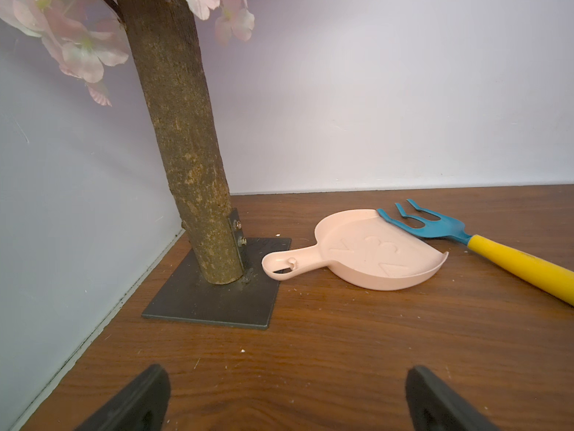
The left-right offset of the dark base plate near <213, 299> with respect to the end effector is 80 millimetres left.
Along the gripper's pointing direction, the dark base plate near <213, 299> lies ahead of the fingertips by 156 millimetres.
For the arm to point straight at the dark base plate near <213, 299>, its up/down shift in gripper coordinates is 106 millimetres down.
